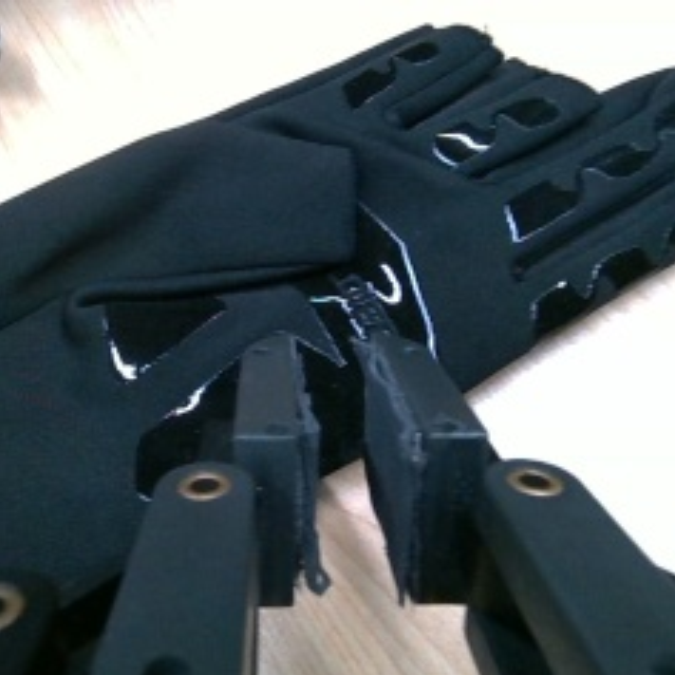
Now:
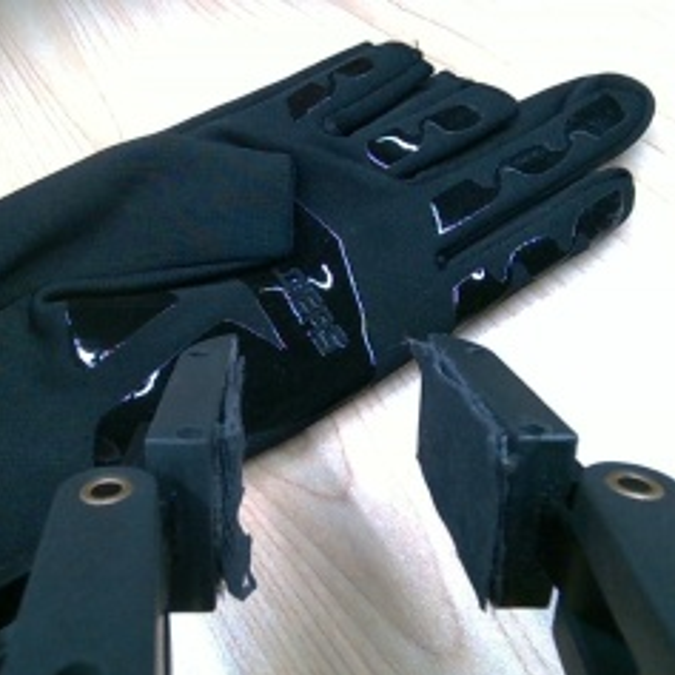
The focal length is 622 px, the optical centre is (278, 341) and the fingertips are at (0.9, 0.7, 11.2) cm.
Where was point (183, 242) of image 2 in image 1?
[232, 242]
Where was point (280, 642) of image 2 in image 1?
out of view
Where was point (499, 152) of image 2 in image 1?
[581, 150]
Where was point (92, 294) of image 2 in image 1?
[132, 298]
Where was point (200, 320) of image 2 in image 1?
[251, 331]
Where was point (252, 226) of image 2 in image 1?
[308, 227]
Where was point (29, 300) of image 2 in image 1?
[63, 303]
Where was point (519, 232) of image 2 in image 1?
[604, 241]
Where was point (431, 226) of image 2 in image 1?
[505, 232]
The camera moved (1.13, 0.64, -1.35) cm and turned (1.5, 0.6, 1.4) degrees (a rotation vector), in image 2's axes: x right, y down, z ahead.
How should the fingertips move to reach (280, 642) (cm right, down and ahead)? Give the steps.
In image 1: out of view, so can't triangulate
Estimated depth: about 12.2 cm
Right of the camera = (x - centre x) * depth / focal length = (280 - 278) * 12.2 / 622 = 0.0 cm
Down from the camera = (y - centre y) * depth / focal length = (642 - 341) * 12.2 / 622 = 5.9 cm
From the fingertips = (right, down, depth) - fingertips = (0.0, 5.9, 12.2) - (0.9, 0.7, 11.2) = (-0.9, 5.2, 1.0) cm
If I closed now, would that point be between the fingertips? no
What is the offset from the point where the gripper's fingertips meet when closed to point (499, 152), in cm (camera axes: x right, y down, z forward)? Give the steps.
In image 1: (581, 150)
Lens distortion: small
Without the rotation = (581, 150) rotated by (-1.5, -0.6, -1.4) degrees = (566, 161)
Disparity in x = 566 - 499 = 67 px
Pixels from centre = 566 - 278 = 288 px
Depth = (focal length * move right - pixels from centre * move ahead) / disparity = (622 * 1.13 - 288 * (-1.35)) / 67 = (702.86 - (-388.8)) / 67 = 1091.66 / 67 = 16.3 cm
Right of the camera = (x - centre x) * depth / focal length = (499 - 278) * 16.3 / 622 = 5.8 cm
Down from the camera = (y - centre y) * depth / focal length = (152 - 341) * 16.3 / 622 = -5.0 cm
From the fingertips = (right, down, depth) - fingertips = (5.8, -5.0, 16.3) - (0.9, 0.7, 11.2) = (4.9, -5.7, 5.1) cm
If I closed now, would that point be between the fingertips? no
